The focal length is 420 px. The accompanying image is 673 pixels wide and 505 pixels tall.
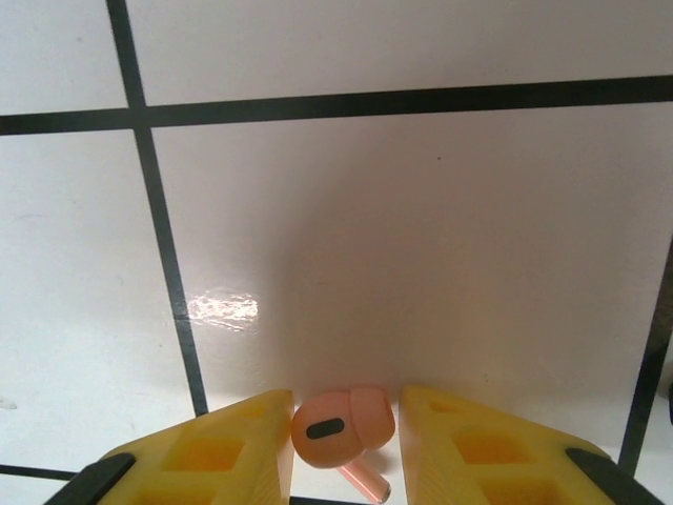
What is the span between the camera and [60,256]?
95 millimetres

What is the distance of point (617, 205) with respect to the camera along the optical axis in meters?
0.072

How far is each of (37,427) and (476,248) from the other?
0.129m

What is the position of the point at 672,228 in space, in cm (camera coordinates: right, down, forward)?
(5.9, -0.5, 7.2)

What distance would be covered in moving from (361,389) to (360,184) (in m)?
0.046

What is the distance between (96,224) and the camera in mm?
90

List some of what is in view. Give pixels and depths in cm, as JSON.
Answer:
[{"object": "tiled table", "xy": [422, 264], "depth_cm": 8.2}, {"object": "salmon-pink earbud", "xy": [342, 429], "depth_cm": 8.8}]

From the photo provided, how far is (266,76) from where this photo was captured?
0.074 meters

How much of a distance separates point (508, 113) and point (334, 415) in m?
0.068

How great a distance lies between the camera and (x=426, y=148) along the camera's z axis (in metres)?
0.074

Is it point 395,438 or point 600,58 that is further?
point 395,438

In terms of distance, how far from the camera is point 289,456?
0.286 ft

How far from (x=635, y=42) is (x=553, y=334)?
0.171 feet

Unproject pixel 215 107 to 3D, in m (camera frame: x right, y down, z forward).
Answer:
(-0.023, -0.028, 0.077)

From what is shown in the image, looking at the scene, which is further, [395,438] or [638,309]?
[395,438]

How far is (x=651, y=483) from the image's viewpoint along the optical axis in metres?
0.092

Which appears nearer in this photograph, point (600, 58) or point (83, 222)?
point (600, 58)

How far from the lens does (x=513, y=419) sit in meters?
0.072
